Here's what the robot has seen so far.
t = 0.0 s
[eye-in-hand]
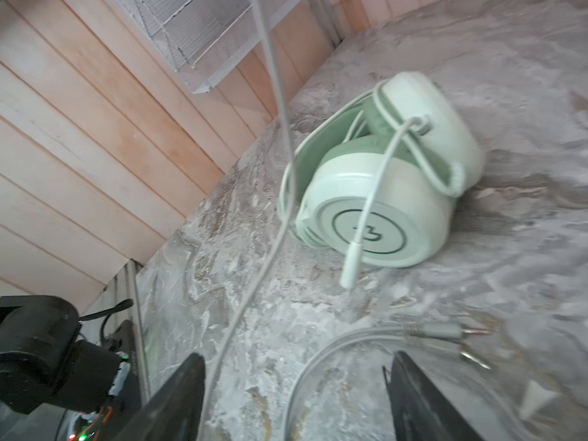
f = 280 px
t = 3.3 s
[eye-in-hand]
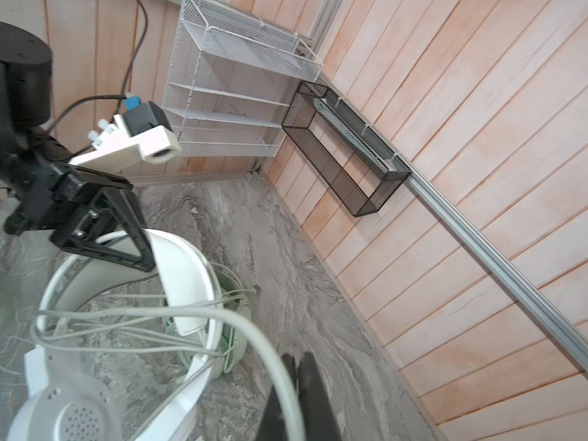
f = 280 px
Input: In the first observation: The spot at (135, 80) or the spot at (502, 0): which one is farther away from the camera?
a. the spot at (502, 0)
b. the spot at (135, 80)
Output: b
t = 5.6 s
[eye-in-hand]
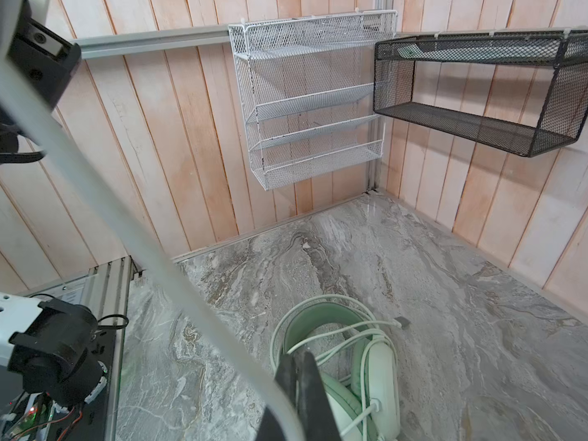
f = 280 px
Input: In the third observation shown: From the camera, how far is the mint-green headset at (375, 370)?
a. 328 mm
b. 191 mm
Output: a
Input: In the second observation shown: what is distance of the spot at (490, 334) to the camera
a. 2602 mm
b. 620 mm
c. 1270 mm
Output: b
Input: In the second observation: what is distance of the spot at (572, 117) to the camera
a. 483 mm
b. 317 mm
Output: a
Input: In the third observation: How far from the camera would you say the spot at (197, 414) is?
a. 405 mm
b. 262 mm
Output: a
